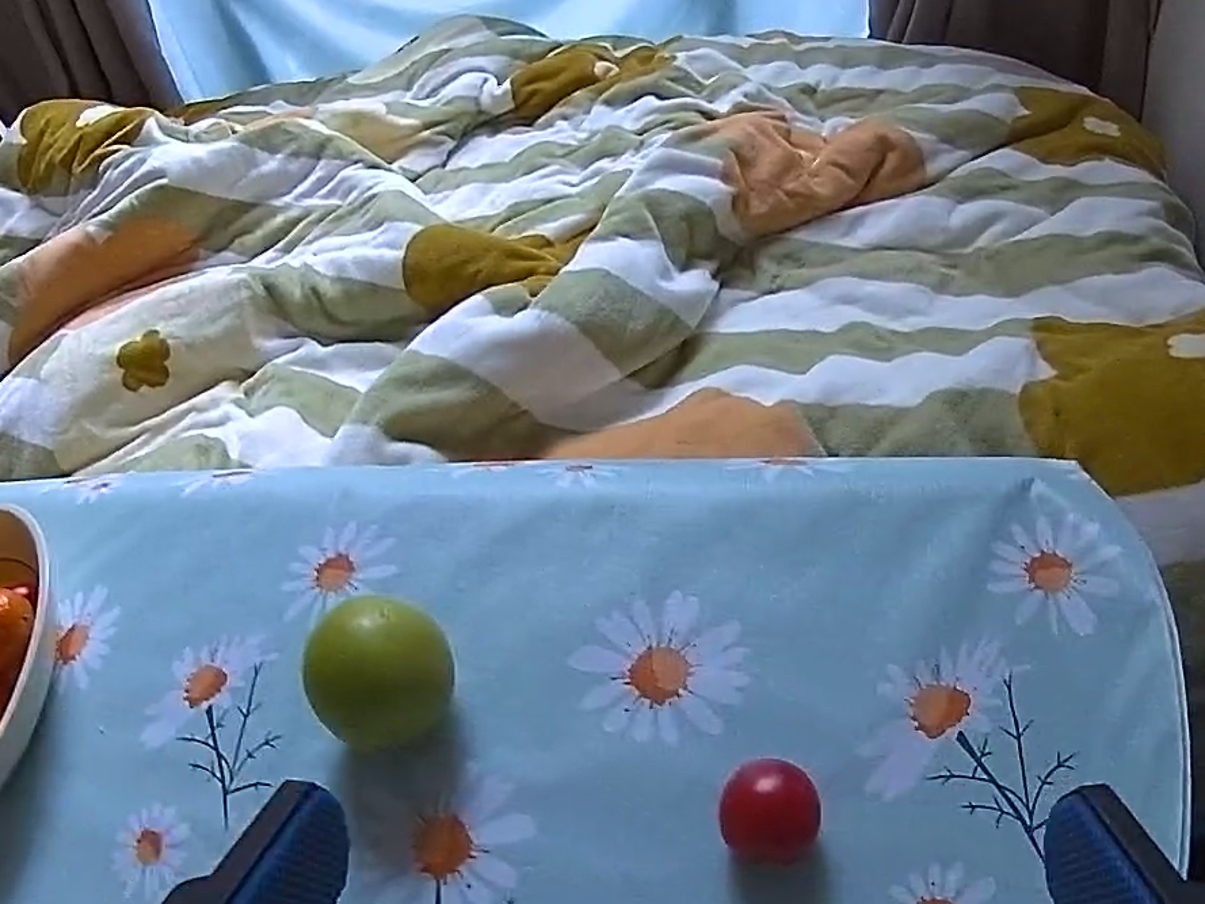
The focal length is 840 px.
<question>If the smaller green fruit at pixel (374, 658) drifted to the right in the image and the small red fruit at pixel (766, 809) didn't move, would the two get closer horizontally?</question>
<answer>yes</answer>
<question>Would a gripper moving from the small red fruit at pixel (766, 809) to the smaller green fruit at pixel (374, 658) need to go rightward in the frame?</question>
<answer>no</answer>
